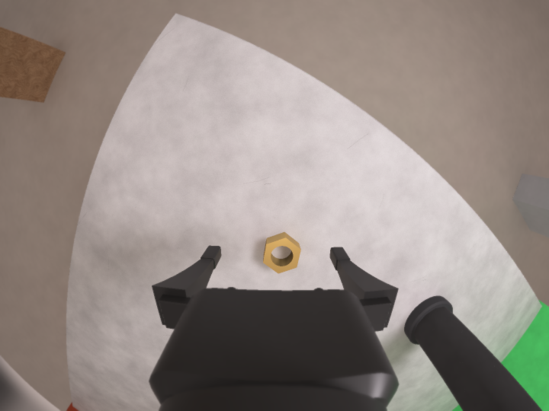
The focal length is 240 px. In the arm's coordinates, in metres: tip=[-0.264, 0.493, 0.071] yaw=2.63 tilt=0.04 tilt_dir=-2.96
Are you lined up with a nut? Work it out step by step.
Nut: at (284, 262)
Spot straight below the gripper: (273, 214)
Gap right in the picture ≈ 0.012 m
Gap up in the picture ≈ -0.055 m
Picture right, in the arm's axes = (cos(yaw), sin(yaw)) = (cos(2.63), sin(2.63)) = (-0.872, 0.490)
Picture up, in the arm's axes = (-sin(yaw), cos(yaw)) = (-0.490, -0.872)
Move = gap right × picture right + gap up × picture up = 0.012 × (-0.872, 0.490) + (-0.055) × (-0.490, -0.872) = (0.016, 0.054) m
Target = tip + move = (-0.264, 0.493) + (0.016, 0.054) = (-0.248, 0.547) m
Length of the move = √(0.016² + 0.054²) = 0.056 m
Lined up (within 0.02 m)? 0.056 ≥ 0.02, so no
